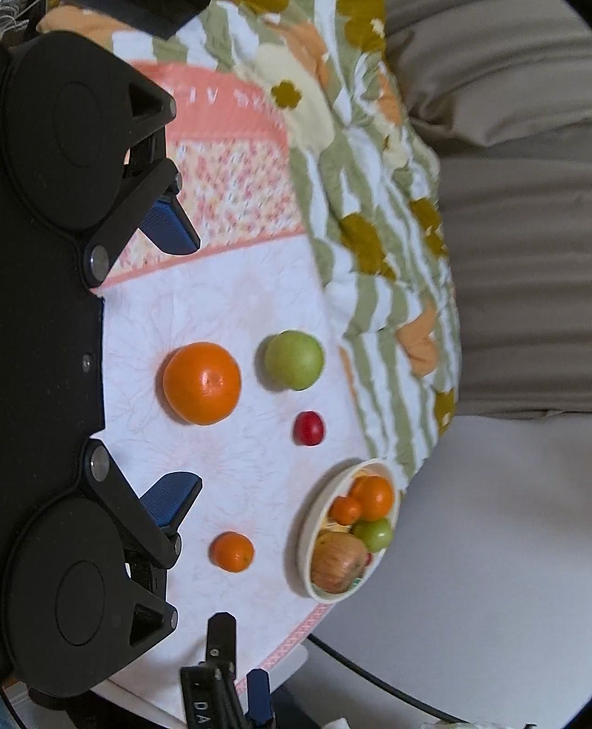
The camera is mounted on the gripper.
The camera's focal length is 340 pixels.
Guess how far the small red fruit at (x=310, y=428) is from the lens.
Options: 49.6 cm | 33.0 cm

33.0 cm

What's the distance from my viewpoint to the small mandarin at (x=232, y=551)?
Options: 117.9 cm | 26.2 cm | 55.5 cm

26.2 cm

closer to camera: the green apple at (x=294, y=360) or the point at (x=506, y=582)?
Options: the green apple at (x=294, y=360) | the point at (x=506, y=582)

the green apple at (x=294, y=360)

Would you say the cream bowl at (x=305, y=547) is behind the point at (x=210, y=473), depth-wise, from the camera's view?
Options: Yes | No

Yes

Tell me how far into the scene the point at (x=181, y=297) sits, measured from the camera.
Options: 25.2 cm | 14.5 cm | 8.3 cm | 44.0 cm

25.2 cm

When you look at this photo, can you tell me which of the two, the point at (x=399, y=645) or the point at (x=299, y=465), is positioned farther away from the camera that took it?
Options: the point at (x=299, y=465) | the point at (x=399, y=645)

the point at (x=399, y=645)

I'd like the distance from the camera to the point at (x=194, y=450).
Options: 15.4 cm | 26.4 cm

26.4 cm

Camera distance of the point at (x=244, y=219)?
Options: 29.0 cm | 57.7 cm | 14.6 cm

29.0 cm

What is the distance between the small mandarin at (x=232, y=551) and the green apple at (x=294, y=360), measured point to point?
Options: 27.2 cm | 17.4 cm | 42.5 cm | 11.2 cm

17.4 cm

